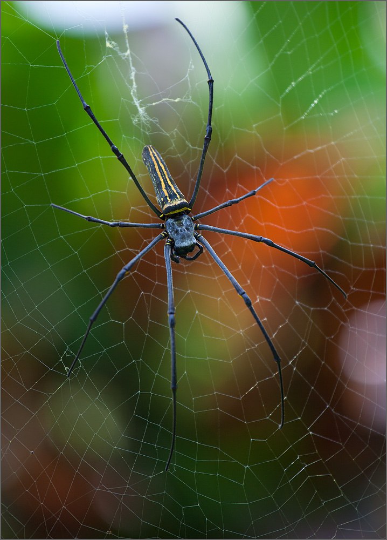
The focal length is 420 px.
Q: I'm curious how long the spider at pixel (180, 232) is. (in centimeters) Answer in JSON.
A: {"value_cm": 15.0}
